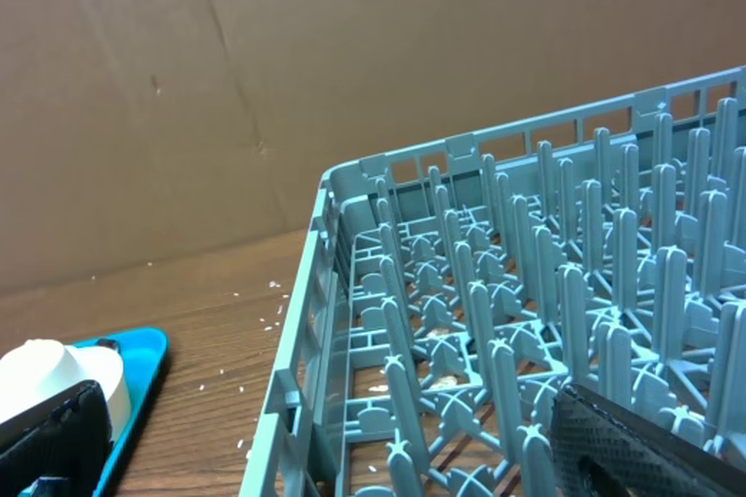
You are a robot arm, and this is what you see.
- Is the gripper going to be short of the teal tray @ (142, 341) even after moving 600 mm in the direction it points?
a) No
b) Yes
- a) No
- Give me the side offset to the teal tray @ (142, 341), measured from the fingertips.
a) right by 192 mm
b) left by 192 mm
- b) left by 192 mm
